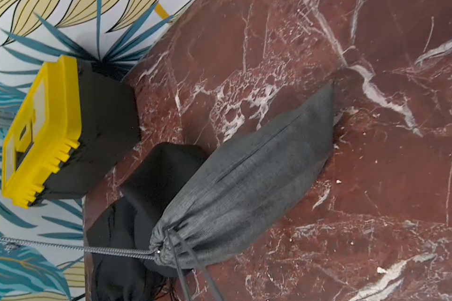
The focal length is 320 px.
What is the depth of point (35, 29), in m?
0.642
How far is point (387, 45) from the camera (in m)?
0.355
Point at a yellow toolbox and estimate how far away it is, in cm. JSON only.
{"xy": [74, 131], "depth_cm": 57.5}
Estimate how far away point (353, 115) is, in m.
0.374
